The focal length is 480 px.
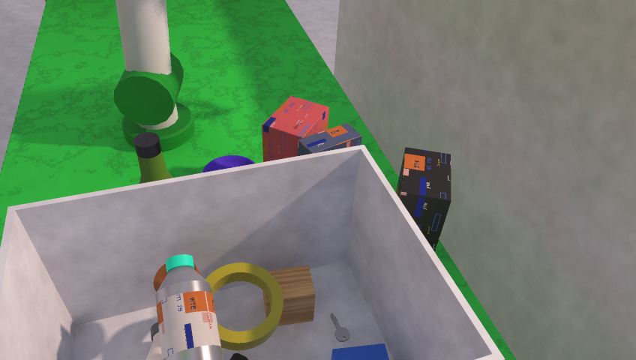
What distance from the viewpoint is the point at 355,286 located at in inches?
27.84

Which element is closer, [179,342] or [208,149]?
[179,342]

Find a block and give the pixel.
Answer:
(294, 295)

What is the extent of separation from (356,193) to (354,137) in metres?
0.100

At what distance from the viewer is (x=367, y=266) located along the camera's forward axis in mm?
657

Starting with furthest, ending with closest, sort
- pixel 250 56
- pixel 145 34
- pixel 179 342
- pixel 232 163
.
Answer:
pixel 250 56 > pixel 232 163 > pixel 145 34 > pixel 179 342

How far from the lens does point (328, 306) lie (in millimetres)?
680

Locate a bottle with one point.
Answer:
(187,313)

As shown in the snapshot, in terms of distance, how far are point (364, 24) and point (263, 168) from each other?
3.745 feet

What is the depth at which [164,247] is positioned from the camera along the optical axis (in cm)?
60.0

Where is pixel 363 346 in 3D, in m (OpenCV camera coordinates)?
(0.053, 0.196, 0.567)

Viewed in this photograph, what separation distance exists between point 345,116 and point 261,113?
18.1cm

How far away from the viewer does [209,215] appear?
0.590 metres

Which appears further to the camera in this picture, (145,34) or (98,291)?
(145,34)

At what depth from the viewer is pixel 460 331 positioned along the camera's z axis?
444mm

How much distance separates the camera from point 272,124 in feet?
2.374

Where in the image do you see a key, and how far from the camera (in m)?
(340, 330), 0.649 m

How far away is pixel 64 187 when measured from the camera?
0.839m

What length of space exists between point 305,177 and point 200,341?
22.7 cm

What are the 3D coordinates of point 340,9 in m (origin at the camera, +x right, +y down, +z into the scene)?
(0.083, -0.622, 1.758)
